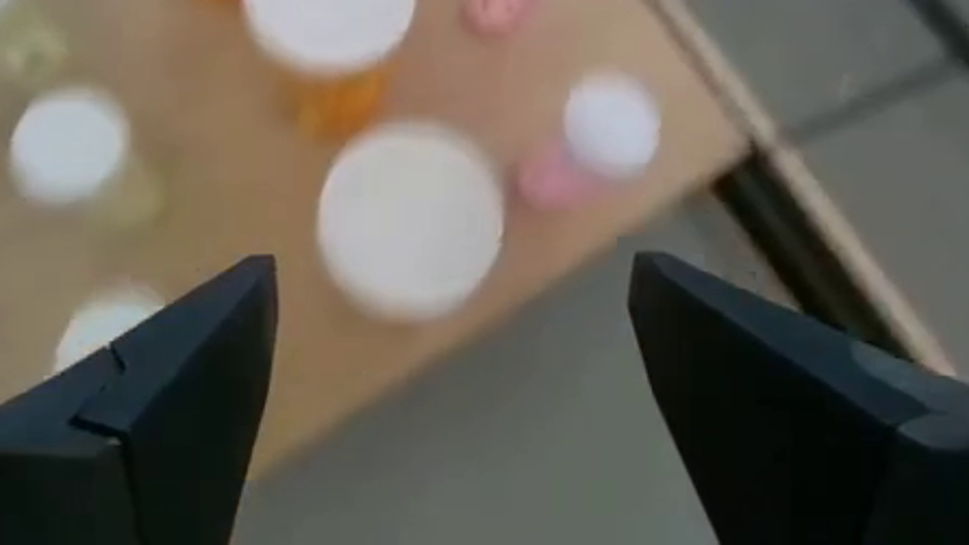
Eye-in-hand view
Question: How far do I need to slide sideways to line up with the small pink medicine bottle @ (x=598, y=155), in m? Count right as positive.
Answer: 0.04

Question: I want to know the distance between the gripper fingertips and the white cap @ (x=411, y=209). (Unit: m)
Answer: 0.07

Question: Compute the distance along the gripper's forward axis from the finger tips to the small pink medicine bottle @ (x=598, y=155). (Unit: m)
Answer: 0.08

